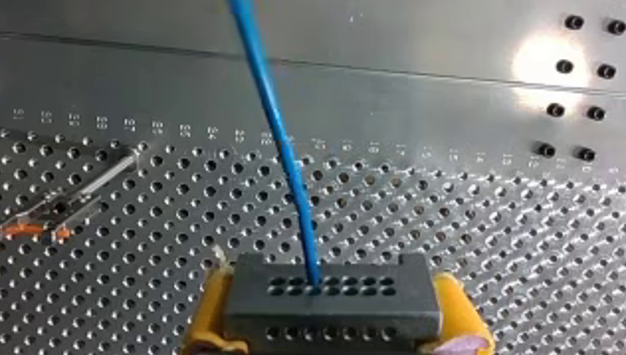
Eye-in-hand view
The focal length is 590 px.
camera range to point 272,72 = 0.430 metres
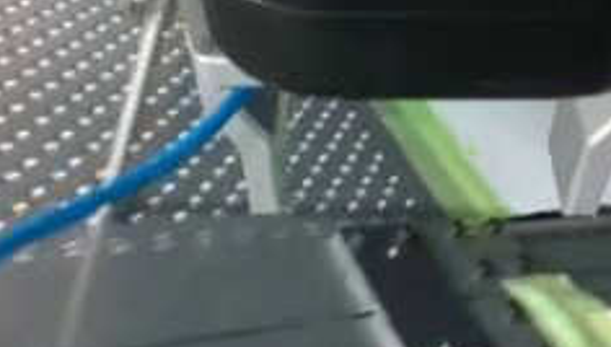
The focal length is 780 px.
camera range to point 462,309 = 0.393 metres
